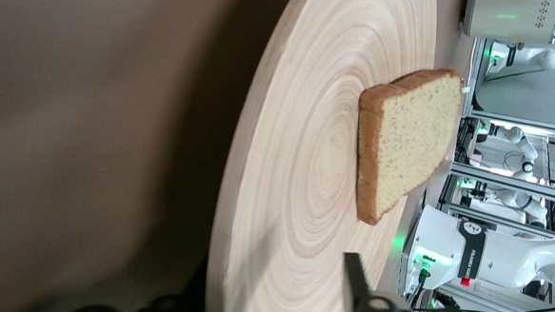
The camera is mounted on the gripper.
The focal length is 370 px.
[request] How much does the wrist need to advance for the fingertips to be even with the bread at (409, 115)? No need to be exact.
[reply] Approximately 0.13 metres.
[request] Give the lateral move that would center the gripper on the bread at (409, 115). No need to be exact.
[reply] Around 0.09 metres to the right.
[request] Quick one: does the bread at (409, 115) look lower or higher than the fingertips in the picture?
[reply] The bread at (409, 115) is higher in the picture.
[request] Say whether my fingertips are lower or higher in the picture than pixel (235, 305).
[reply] In the picture, the fingertips appear higher than pixel (235, 305).
